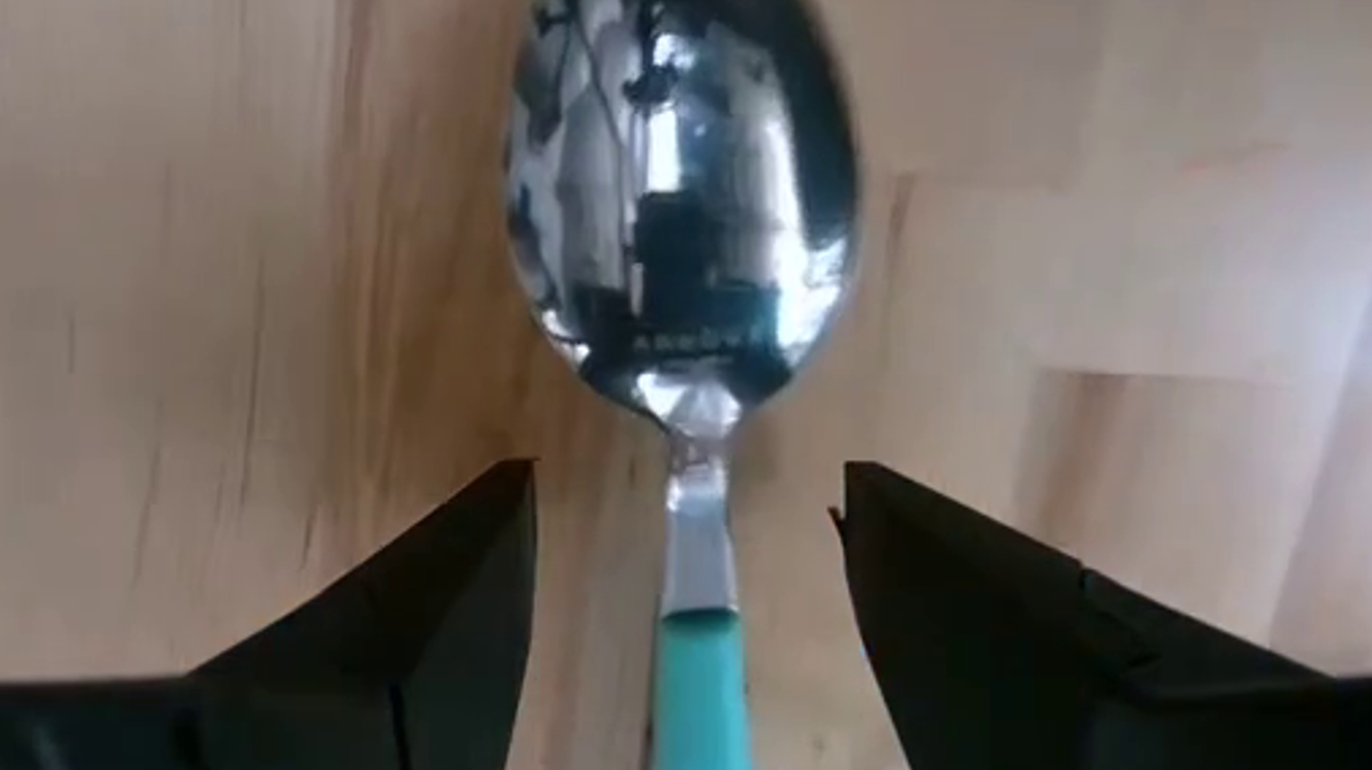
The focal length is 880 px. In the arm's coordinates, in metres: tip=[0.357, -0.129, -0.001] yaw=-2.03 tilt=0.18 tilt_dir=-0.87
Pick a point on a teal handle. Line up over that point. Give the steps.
Teal handle: pixel (700, 717)
Where the gripper would land: (701, 489)
Error right in the picture ≈ -0.002 m
Error up in the picture ≈ -0.023 m
Picture right, in the arm's axes = (cos(yaw), sin(yaw)) = (cos(-2.03), sin(-2.03)) = (-0.443, -0.896)
Picture up, in the arm's axes = (-sin(yaw), cos(yaw)) = (0.896, -0.443)
Move = error right × picture right + error up × picture up = -0.002 × (-0.443, -0.896) + (-0.023) × (0.896, -0.443) = (-0.020, 0.012) m
New position = tip + move = (0.357, -0.129) + (-0.020, 0.012) = (0.337, -0.117) m
Length of the move = √((-0.020)² + 0.012²) = 0.023 m
Lined up before moving (within 0.02 m)? 0.023 ≥ 0.02, so no
